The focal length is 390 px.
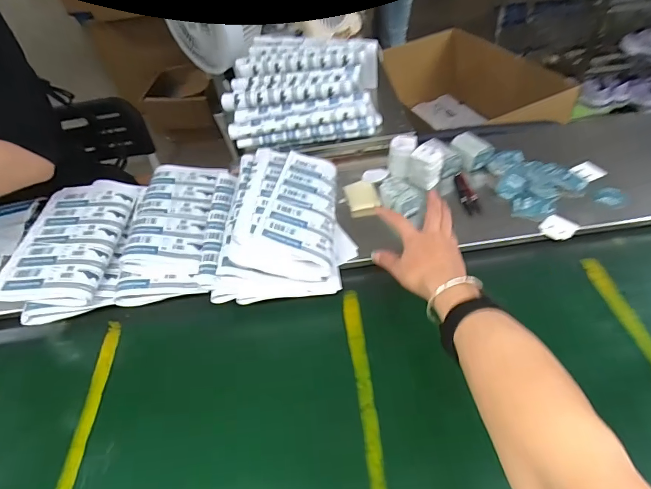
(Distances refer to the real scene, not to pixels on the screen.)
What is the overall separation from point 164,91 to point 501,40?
1.982m

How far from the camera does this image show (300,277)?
0.521 metres

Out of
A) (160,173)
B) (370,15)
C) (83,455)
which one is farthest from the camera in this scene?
(370,15)

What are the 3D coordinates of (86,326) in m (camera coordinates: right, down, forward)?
(-0.366, 0.125, 0.599)

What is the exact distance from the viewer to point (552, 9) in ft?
6.521

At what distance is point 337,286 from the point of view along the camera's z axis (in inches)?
21.68

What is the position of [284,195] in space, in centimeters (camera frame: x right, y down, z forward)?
(-6.1, -7.3, 58.9)

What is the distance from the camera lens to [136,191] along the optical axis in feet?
2.328

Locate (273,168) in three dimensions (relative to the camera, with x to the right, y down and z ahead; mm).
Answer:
(-85, -123, 636)

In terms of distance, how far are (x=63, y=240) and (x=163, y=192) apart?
6.61 inches

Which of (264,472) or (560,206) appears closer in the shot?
(264,472)

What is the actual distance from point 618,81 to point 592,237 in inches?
66.27

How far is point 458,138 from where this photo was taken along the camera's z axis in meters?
0.695

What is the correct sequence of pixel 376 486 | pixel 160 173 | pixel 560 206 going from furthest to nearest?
pixel 160 173
pixel 560 206
pixel 376 486

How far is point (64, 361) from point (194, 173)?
0.367 m

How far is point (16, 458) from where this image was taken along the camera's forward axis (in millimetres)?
705

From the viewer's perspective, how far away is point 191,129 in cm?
233.9

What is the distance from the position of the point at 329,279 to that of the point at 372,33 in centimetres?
183.6

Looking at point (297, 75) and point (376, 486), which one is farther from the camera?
point (297, 75)

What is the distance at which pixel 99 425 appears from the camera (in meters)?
0.490

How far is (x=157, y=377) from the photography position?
0.525m

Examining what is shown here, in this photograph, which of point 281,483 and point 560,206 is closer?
point 281,483

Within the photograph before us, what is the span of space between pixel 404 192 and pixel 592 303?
0.302 meters
